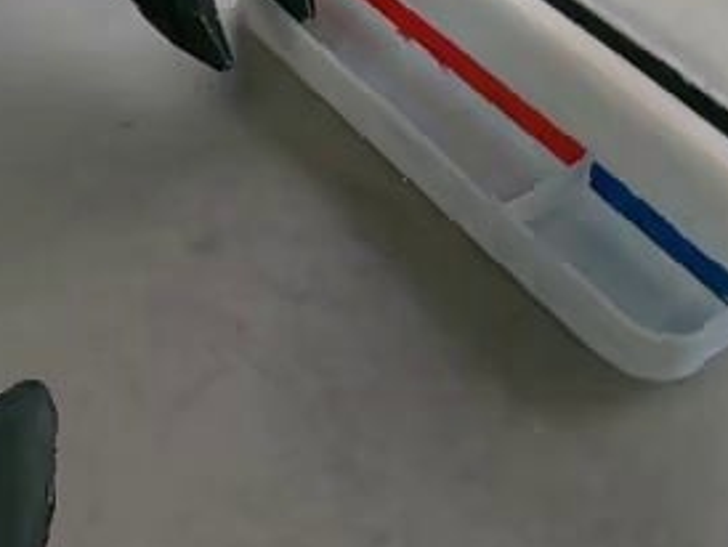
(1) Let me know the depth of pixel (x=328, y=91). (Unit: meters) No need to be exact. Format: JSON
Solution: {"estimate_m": 0.32}
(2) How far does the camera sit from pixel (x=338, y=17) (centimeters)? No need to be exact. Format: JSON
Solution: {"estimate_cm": 35}
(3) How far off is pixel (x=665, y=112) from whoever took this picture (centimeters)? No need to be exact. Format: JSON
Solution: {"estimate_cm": 34}
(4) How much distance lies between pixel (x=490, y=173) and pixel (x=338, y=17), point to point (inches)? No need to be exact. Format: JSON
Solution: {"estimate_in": 3}
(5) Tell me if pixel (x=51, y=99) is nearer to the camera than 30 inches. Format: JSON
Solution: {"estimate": true}
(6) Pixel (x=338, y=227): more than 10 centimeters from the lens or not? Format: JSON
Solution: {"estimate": true}
